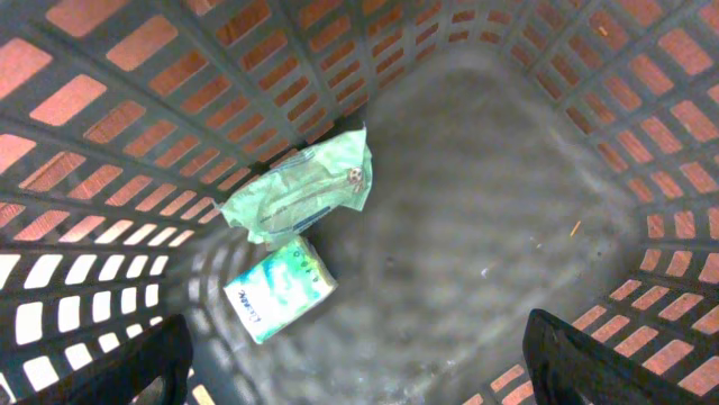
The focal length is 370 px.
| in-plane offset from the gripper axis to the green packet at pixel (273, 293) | left 3 in / down 4 in |
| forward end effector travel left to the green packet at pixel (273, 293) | 6 in |
